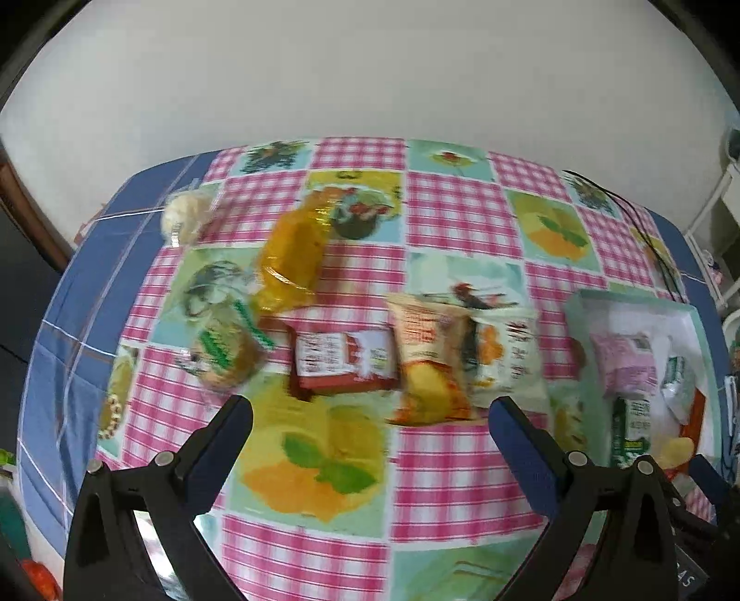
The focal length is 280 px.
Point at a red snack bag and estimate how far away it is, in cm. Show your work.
Position in the image: (332, 362)
Edge pixels: (291, 364), (397, 362)
Apparent size = √((397 - 291)² + (364 - 362)²) = 106 px
True size ≈ 7.1 cm
Distance from the camera = focal length · true size / apparent size = 280 · 7.1 / 106 = 18.8 cm
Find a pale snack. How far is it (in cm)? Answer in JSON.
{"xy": [430, 330], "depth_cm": 17.6}
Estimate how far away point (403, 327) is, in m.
0.188
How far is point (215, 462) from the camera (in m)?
0.072
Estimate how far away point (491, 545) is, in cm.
14.0
